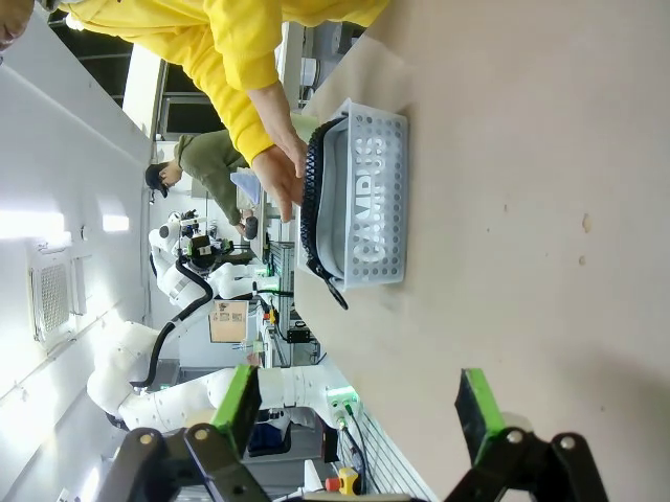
**Question:** Tell me how much more distant pixel (339, 477) is than pixel (528, 398). Round it.
**Answer:** 0.68 metres.

**Question:** Is pixel (121, 201) out past 1.6 metres from the camera? Return a boolean.
**Answer:** True

**Question:** how far behind pixel (135, 439), depth-wise, is pixel (148, 92)? Round it.
**Answer:** 4.07 metres.

**Question:** depth of pixel (83, 142)
Round it.
**Answer:** 2.71 metres.

**Question:** distance between pixel (148, 92) and pixel (572, 430)? Round it.
**Answer:** 5.25 metres.

**Question:** What's the camera depth reading for pixel (572, 430)? Round it.
**Answer:** 0.19 metres.

